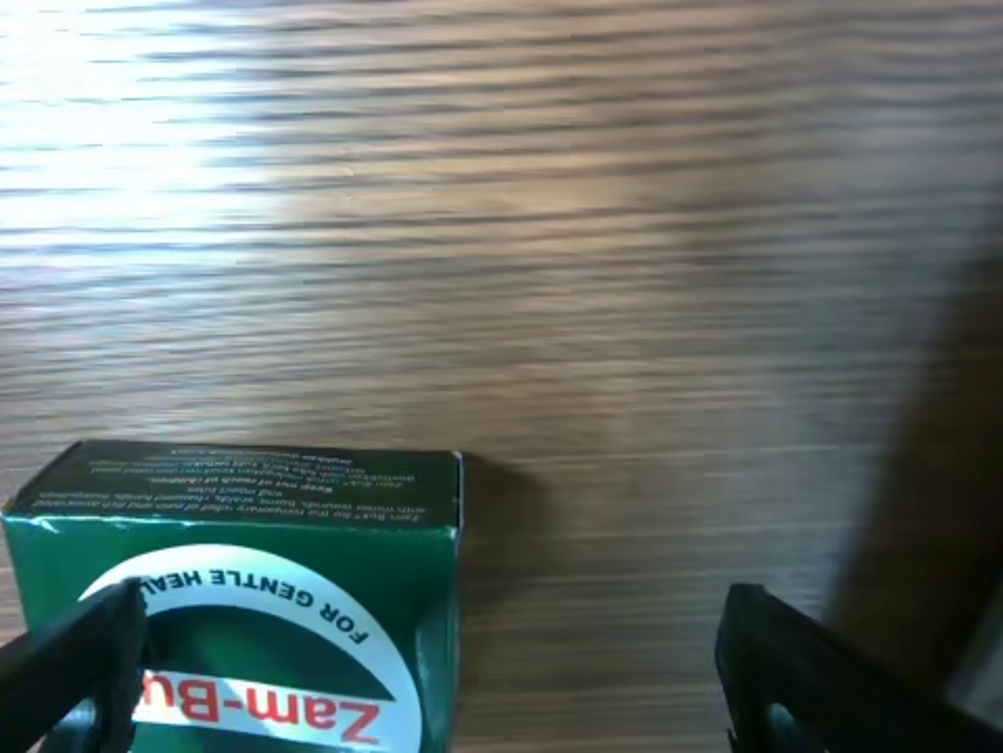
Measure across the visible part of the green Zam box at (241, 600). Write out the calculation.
Real size ≈ 6.2 cm
Edge pixels: (21, 593), (455, 607)
Size in pixels = √((455 - 21)² + (607 - 593)²) = 434 px
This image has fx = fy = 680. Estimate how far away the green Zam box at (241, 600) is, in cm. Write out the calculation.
Depth = focal length × real size / size in pixels = 680 × 6.2 / 434 = 9.7 cm
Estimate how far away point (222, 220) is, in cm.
10.3
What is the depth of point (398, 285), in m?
0.106
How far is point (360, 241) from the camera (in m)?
0.103
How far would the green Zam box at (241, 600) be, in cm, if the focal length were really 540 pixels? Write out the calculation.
Depth = focal length × real size / size in pixels = 540 × 6.2 / 434 = 7.7 cm
